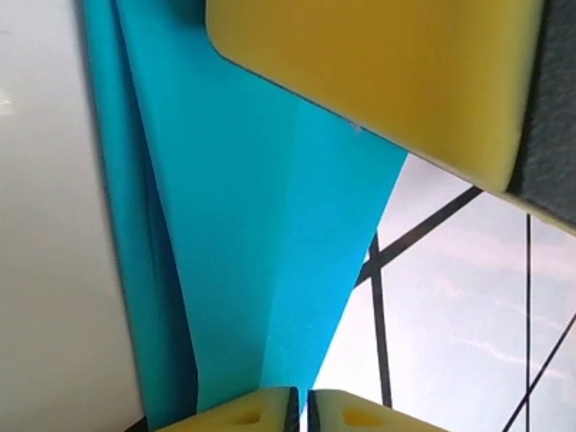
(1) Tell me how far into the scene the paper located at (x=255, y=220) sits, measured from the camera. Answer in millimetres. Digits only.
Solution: 90
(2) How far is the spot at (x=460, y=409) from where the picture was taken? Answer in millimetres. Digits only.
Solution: 171
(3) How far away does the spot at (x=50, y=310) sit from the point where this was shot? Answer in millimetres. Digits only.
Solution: 68
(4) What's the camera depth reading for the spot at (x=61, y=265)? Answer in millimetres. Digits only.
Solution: 68
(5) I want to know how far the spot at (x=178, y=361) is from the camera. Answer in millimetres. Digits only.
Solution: 83
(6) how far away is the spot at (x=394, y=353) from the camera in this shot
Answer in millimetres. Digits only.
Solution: 135
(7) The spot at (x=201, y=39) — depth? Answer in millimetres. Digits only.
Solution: 77
